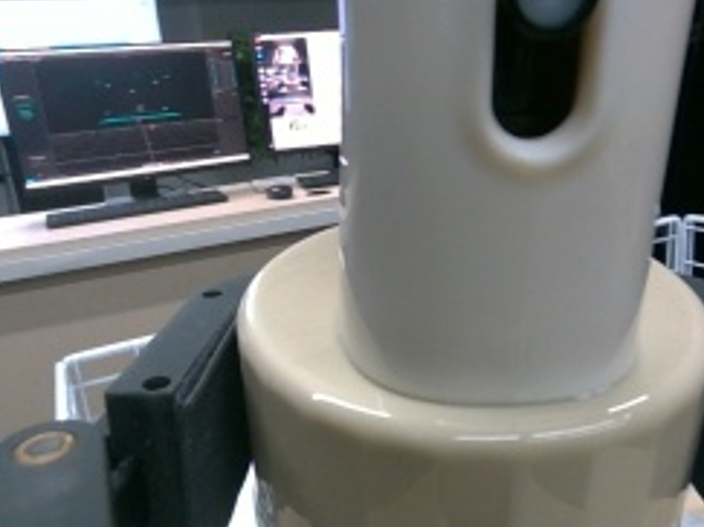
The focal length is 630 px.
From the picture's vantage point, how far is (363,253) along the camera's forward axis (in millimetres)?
64

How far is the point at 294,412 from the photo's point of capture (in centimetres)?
6.9

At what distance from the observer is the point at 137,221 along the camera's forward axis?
148.5 centimetres

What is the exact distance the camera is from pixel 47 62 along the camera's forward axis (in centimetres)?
157.6

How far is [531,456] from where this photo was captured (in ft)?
0.194

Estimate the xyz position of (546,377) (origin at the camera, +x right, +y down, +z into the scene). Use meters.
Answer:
(0.020, 0.012, 0.062)

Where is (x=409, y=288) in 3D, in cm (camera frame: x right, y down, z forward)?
(0.6, 0.2, 6.1)

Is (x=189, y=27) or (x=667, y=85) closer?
(x=667, y=85)

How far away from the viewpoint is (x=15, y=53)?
154.4 centimetres

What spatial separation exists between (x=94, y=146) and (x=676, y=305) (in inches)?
69.14

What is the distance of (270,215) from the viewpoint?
1489 millimetres

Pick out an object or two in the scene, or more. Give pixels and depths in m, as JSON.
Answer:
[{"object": "bottle", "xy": [476, 357], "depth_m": 0.062}]

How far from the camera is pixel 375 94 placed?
57 millimetres

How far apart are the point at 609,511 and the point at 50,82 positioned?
5.786 feet

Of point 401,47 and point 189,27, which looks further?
point 189,27

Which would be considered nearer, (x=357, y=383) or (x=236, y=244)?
(x=357, y=383)

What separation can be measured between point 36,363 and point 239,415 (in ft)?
4.779
